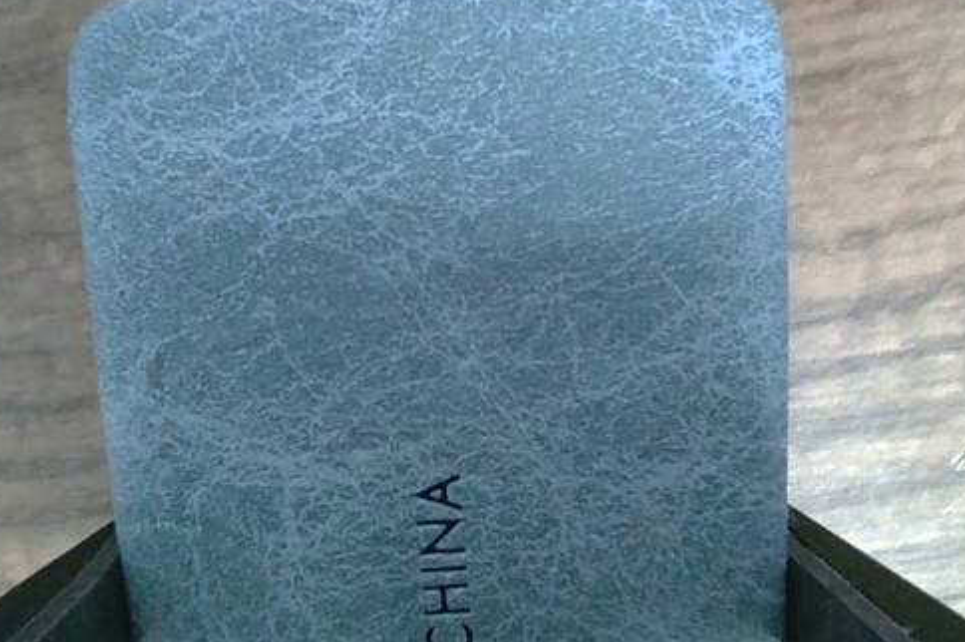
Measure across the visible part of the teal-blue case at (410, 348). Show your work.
Real size ~ 6.4 cm
Opposite edges: (96, 348), (786, 348)
Apparent size = 786 - 96 = 690 px
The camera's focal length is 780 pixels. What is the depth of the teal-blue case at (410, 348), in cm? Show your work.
Depth = focal length * real size / apparent size = 780 * 6.4 / 690 = 7.2 cm
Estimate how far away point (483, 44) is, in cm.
6.8
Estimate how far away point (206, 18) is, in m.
0.068
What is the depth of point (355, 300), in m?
0.071
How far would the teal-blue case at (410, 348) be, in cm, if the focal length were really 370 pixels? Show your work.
Depth = focal length * real size / apparent size = 370 * 6.4 / 690 = 3.4 cm
